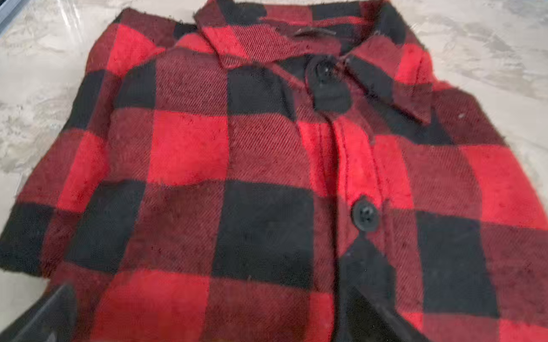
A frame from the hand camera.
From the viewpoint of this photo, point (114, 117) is 12.9 centimetres away.
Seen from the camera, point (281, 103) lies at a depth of 15.3 centimetres.
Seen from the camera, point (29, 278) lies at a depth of 12.6 centimetres.
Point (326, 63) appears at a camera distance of 17.7 centimetres.
